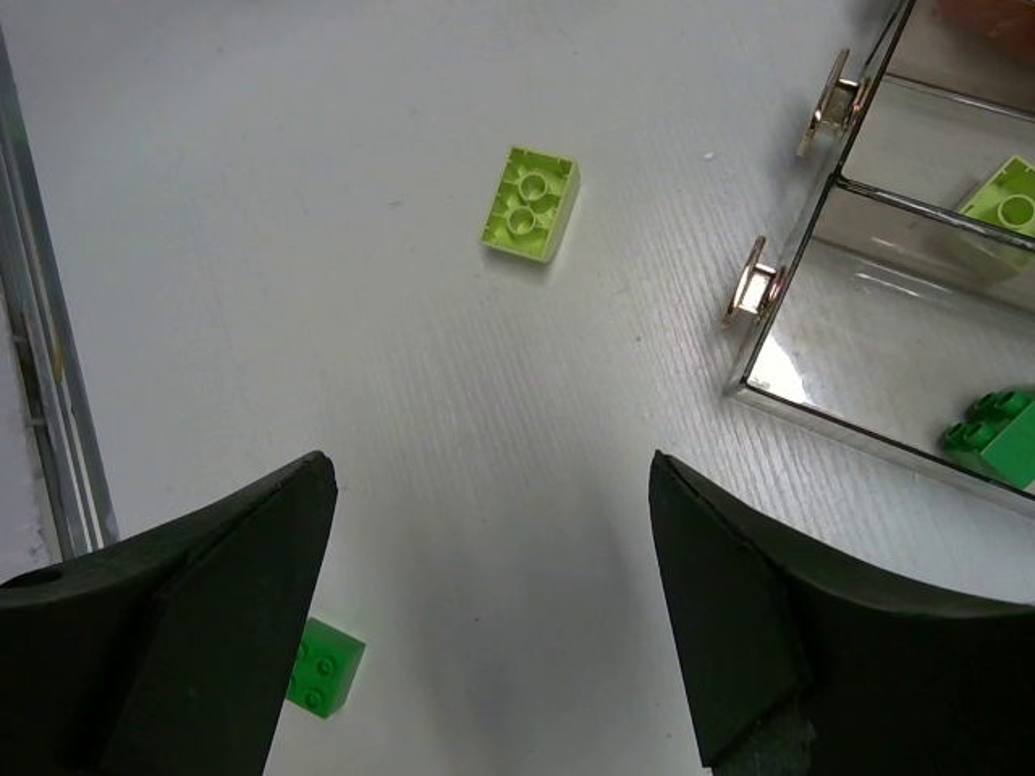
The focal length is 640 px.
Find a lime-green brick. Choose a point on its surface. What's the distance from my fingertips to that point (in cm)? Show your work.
Where the fingertips would meet: pixel (491, 468), depth: about 14.9 cm
Lime-green brick: pixel (537, 189), depth: about 29.5 cm
Forward = object depth - fingertip depth = 29.5 - 14.9 = 14.6 cm
Right of the fingertips: about 1.5 cm
Down from the fingertips: about -11.3 cm
Total distance = sqrt(forward^2 + right^2 + down^2) = sqrt(14.6^2 + 1.5^2 + (-11.3)^2) = 18.5 cm
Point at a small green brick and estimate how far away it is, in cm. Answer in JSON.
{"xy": [329, 653], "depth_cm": 29.5}
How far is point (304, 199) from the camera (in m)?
0.33
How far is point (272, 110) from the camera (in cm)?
34.0
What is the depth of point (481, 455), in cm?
30.2
